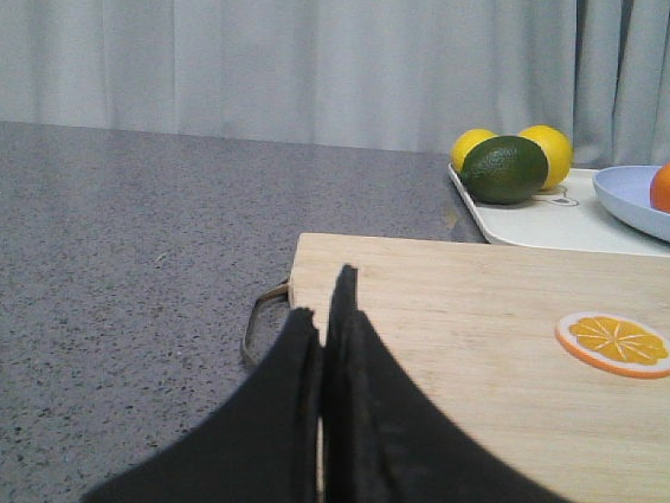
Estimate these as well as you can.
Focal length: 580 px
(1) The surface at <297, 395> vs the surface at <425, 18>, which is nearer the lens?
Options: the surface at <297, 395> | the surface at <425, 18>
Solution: the surface at <297, 395>
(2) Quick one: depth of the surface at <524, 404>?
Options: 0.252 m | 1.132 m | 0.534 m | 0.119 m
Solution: 0.252 m
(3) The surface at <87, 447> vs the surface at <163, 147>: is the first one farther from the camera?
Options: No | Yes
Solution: No
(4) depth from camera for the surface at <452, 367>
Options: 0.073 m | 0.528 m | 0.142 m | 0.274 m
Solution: 0.274 m
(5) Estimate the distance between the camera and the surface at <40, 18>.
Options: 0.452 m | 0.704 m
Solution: 0.704 m
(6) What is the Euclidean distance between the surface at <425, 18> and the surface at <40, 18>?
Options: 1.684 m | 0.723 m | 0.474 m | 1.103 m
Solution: 0.474 m
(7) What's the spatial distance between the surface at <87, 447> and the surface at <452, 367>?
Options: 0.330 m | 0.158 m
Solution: 0.158 m
